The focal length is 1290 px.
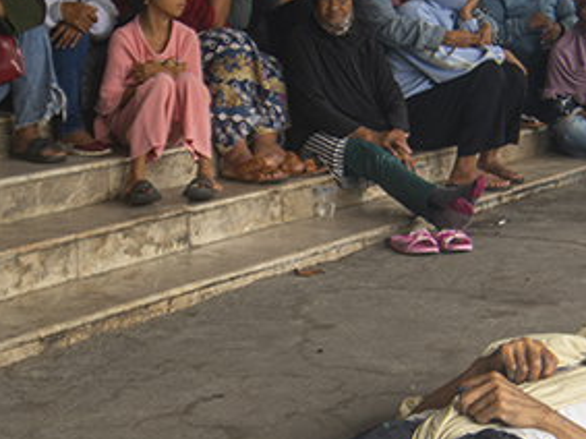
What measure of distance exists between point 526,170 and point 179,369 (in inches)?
152

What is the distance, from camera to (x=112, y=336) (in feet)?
14.3

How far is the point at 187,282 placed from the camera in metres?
4.81

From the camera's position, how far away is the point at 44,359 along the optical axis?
411cm

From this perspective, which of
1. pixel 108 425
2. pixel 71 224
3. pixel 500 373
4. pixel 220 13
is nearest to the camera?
pixel 500 373

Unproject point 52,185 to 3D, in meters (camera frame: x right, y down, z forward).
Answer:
(-0.96, -0.13, 5.25)

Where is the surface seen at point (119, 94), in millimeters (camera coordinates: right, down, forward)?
(-739, -531, 5622)

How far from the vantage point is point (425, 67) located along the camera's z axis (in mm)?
6721

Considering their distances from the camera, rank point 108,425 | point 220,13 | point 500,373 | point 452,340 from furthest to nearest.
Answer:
point 220,13
point 452,340
point 108,425
point 500,373

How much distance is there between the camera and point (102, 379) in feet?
12.8

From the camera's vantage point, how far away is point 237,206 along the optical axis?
5.66m

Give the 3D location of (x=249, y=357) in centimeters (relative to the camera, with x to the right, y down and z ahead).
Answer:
(-14, 44, 413)

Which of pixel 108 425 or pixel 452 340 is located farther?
pixel 452 340

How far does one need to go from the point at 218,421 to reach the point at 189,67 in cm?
255

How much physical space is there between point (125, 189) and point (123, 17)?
909mm

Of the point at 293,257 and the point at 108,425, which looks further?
the point at 293,257

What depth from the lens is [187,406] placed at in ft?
12.0

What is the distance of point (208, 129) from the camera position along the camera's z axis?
5660mm

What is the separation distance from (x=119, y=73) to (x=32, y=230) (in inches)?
40.1

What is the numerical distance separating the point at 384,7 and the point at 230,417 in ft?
11.4

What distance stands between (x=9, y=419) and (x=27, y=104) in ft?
7.15

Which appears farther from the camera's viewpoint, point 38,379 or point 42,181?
point 42,181

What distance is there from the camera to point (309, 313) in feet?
15.2
